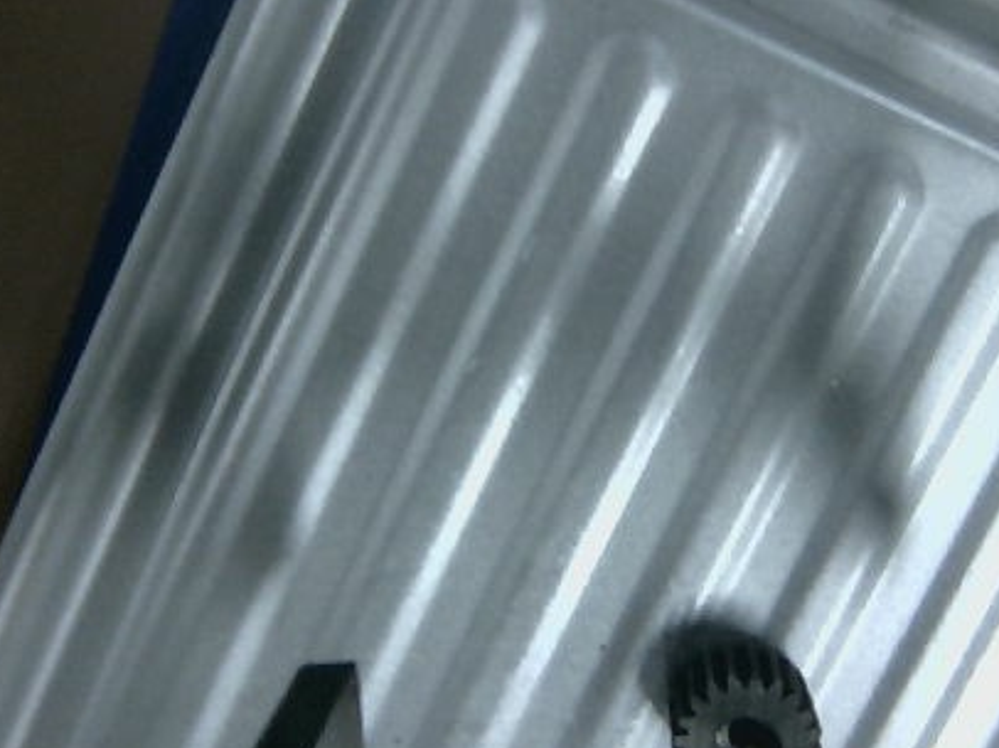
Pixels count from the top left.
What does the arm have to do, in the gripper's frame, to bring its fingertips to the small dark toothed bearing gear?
0.006 m right, 0.007 m down and 0.004 m forward
